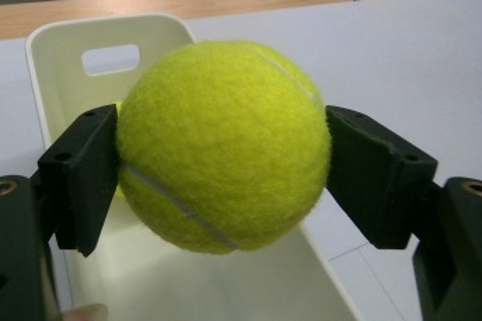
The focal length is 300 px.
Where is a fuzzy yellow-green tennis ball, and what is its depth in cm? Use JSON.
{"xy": [223, 139], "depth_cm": 7.8}
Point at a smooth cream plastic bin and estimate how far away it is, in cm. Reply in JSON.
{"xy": [156, 282], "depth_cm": 19.4}
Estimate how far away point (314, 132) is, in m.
0.085
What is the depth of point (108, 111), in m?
0.099
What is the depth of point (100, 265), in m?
0.195
